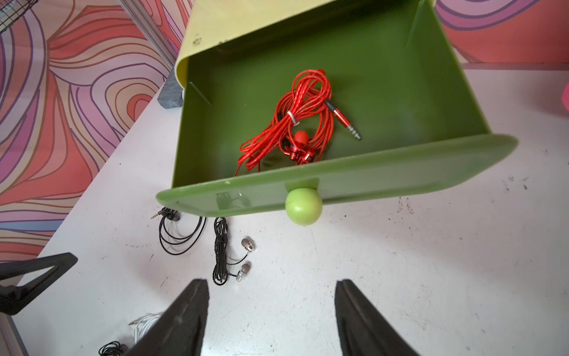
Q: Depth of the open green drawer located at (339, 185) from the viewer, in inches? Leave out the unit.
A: 4.7
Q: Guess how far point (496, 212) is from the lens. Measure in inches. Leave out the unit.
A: 9.3
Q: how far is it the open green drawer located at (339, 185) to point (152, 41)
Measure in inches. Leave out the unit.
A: 29.8
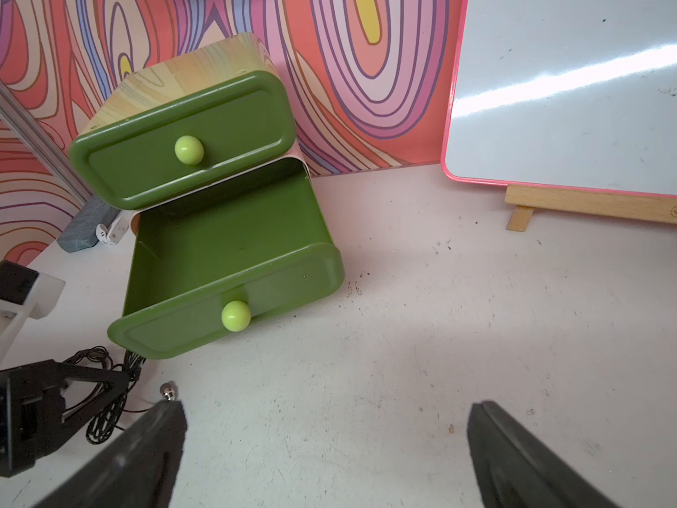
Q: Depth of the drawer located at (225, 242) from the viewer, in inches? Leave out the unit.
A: 14.0
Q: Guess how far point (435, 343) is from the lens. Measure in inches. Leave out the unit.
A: 11.8
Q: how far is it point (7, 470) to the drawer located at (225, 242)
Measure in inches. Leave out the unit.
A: 9.5
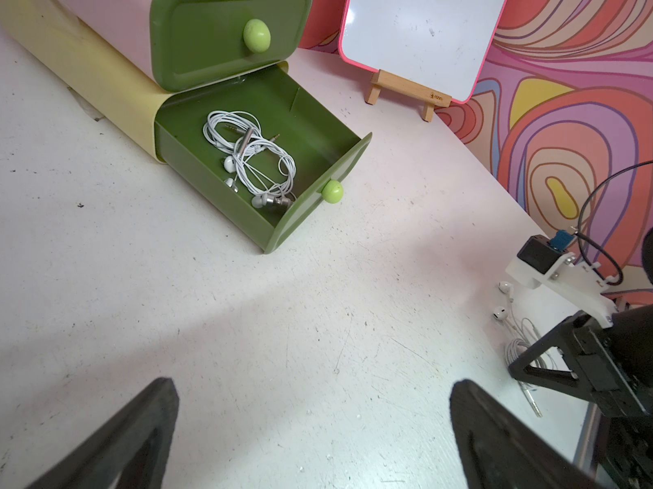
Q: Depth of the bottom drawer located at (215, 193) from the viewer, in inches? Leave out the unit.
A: 9.3
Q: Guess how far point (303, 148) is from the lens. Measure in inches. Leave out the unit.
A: 14.5
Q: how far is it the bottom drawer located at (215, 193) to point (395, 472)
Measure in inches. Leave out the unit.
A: 10.1
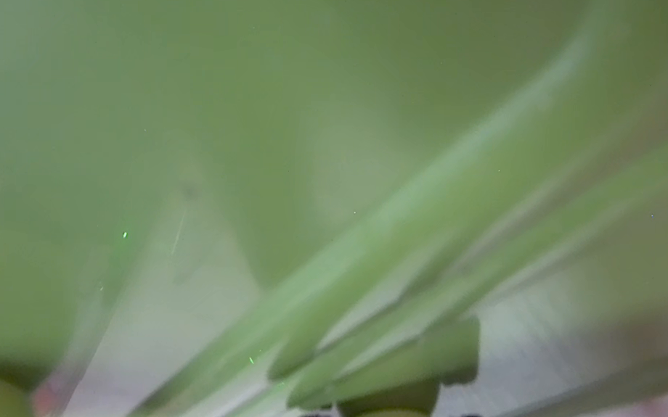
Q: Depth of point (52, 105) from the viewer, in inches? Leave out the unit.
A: 1.8
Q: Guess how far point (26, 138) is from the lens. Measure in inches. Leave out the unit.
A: 1.9
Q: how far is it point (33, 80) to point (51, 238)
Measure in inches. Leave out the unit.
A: 0.7
